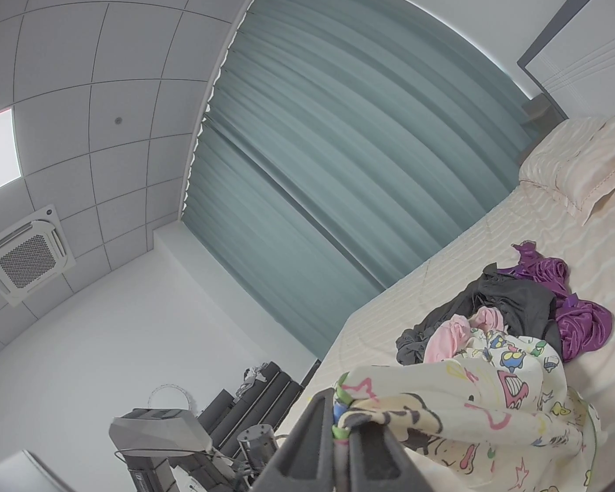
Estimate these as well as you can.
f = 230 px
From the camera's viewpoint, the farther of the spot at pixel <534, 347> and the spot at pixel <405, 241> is the spot at pixel <405, 241>.
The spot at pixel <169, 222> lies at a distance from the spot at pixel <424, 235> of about 3.30 meters.
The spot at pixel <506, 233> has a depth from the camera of 0.68 meters.
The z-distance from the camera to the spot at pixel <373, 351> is 0.93 meters.
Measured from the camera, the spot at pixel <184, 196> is 2.99 meters away.
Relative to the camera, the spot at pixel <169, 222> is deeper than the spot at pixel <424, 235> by 1.58 meters.
